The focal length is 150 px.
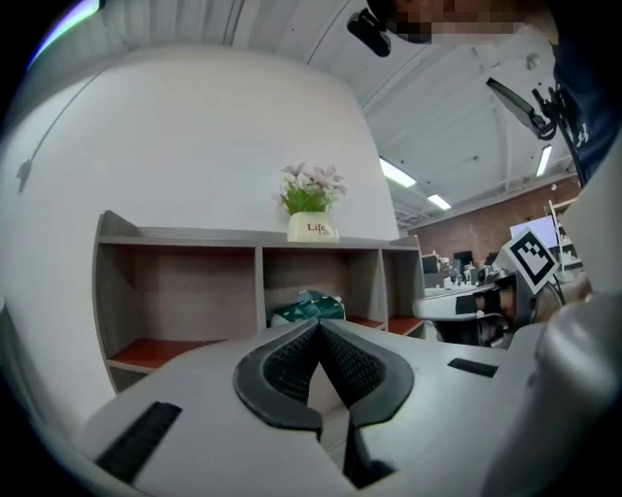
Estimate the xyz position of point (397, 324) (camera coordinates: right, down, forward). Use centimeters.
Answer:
(30.5, 27.9, 45.6)

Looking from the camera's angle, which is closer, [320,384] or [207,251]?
[207,251]

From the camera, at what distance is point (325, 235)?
318mm

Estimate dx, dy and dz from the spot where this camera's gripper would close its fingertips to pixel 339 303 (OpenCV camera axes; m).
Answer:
(0.054, 0.080, 0.229)

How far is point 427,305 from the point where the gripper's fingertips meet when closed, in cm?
13.0

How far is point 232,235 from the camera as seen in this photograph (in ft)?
1.085

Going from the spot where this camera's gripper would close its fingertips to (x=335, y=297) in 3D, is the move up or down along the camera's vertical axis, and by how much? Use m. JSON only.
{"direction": "down", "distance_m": 0.071}

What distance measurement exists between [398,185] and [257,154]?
3.243 m

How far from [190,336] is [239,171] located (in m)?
0.447

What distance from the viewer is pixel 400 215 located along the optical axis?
4080 mm

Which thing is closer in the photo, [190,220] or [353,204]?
[190,220]

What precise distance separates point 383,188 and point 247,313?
2.590 feet

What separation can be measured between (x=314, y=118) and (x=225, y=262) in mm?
725

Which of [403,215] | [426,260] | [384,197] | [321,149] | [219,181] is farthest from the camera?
[403,215]

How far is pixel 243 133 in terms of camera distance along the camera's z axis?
393 millimetres

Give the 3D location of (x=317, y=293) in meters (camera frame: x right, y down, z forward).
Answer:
(0.008, 0.112, 0.349)

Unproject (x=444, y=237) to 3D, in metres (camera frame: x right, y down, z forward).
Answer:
(4.187, -0.346, 3.799)

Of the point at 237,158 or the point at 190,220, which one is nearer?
the point at 190,220

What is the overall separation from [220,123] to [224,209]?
0.334m

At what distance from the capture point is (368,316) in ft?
1.319

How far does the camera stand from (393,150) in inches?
73.49

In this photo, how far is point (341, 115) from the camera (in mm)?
682

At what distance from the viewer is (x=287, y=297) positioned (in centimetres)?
37.5

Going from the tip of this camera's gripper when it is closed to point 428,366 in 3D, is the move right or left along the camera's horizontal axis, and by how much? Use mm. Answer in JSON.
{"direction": "right", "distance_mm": 41}

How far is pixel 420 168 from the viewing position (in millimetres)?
2216

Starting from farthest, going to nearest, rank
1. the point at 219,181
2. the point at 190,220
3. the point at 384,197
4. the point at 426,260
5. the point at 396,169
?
the point at 426,260 > the point at 396,169 > the point at 384,197 > the point at 219,181 > the point at 190,220

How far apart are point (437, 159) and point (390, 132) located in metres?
1.250
